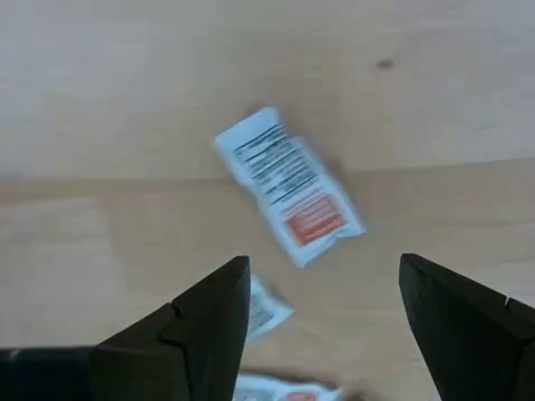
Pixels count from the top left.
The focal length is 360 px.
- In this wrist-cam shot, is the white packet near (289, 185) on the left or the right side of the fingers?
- Left.
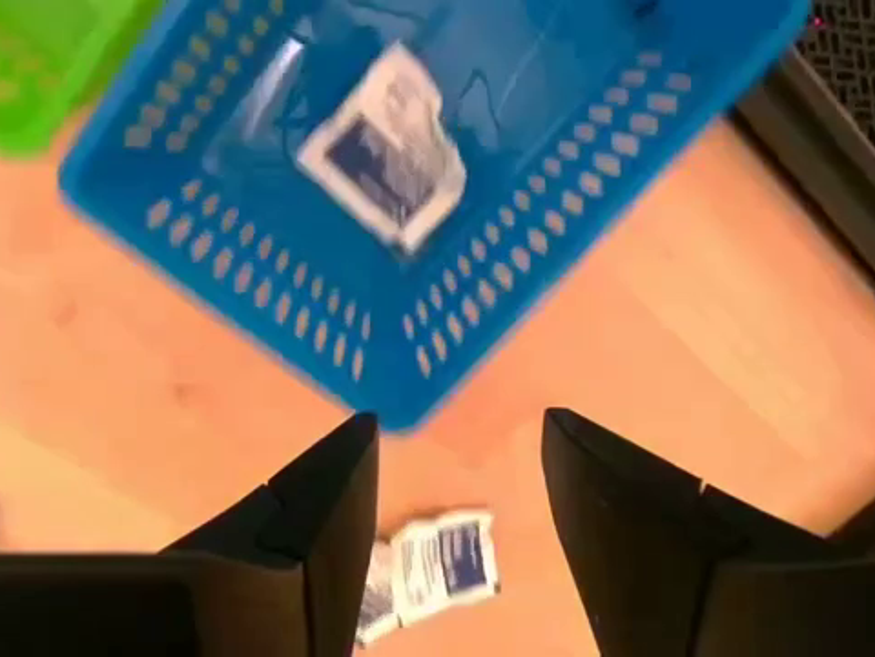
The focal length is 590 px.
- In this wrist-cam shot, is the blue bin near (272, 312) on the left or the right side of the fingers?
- Left.
